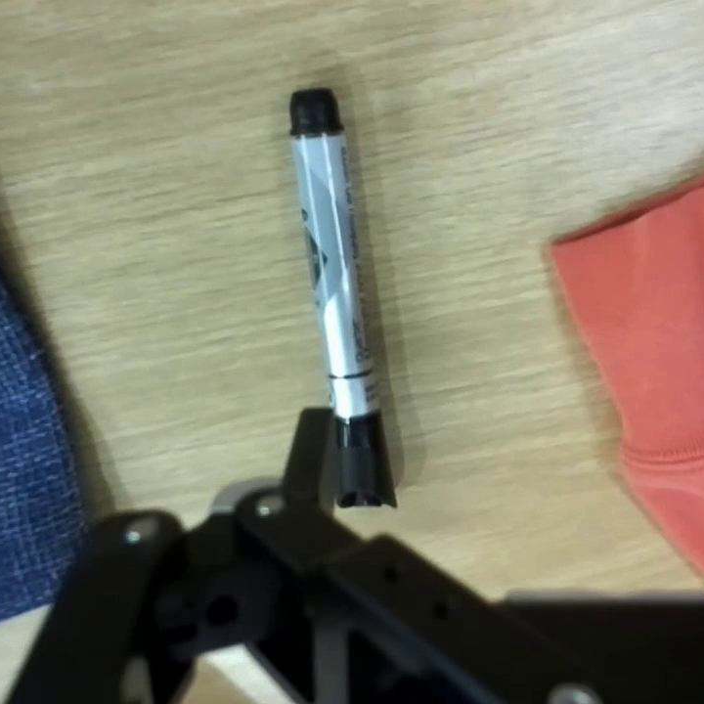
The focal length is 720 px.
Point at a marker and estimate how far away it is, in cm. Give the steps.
Location: (357, 453)
Endpoints: (305, 90), (363, 505)
Span in the image = sqrt((363 - 305)^2 + (505 - 90)^2) = 419 px
Actual span ≈ 13.1 cm
Depth = focal length * actual span / span in the image = 720 * 13.1 / 419 = 22.5 cm
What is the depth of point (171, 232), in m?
0.22
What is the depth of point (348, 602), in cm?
8.8
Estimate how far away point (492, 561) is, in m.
0.27
